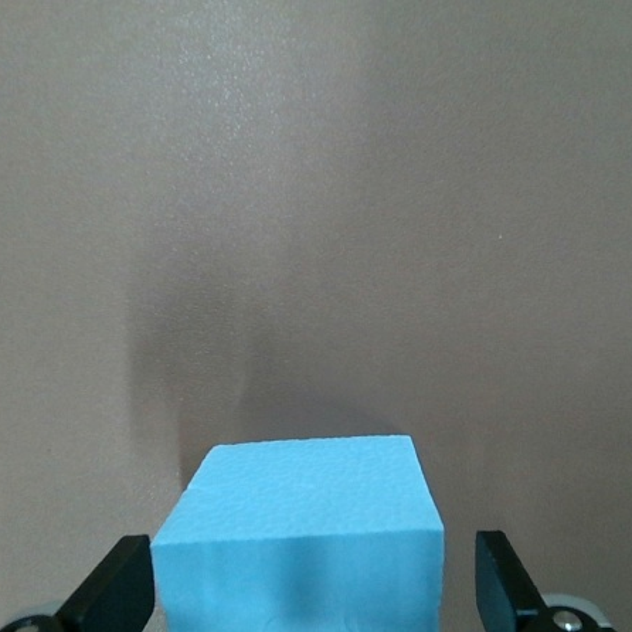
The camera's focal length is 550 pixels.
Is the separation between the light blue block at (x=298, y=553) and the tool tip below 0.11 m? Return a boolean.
True

